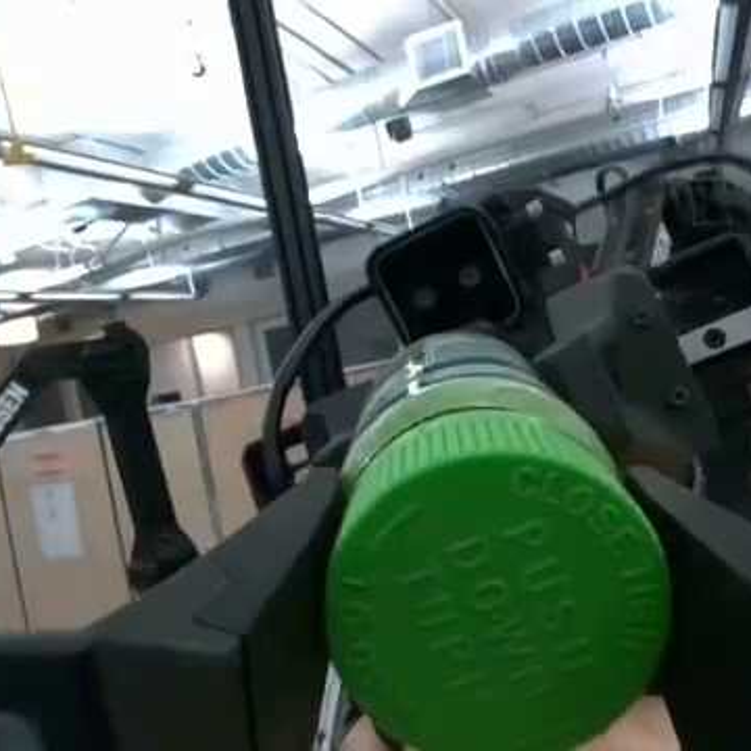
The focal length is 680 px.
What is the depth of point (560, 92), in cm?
417.9
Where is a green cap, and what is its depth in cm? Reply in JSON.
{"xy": [499, 583], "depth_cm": 7.9}
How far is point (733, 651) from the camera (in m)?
0.071
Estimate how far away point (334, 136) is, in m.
4.441
